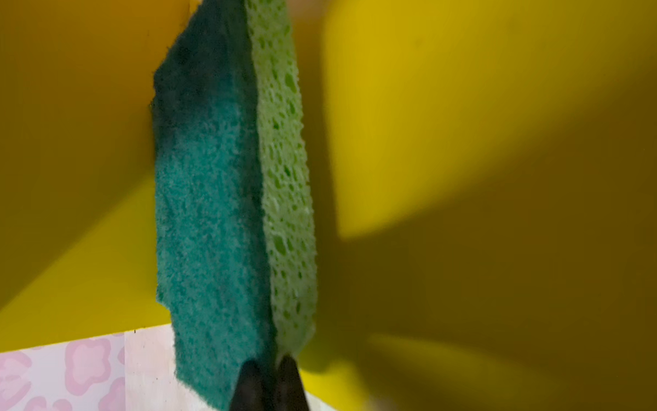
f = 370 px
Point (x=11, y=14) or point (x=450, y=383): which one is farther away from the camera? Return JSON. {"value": "point (x=11, y=14)"}
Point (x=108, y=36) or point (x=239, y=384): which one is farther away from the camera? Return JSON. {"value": "point (x=108, y=36)"}
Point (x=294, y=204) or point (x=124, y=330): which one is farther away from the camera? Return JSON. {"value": "point (x=124, y=330)"}
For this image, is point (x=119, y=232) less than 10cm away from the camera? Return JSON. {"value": false}
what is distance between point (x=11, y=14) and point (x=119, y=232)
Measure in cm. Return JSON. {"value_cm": 12.8}
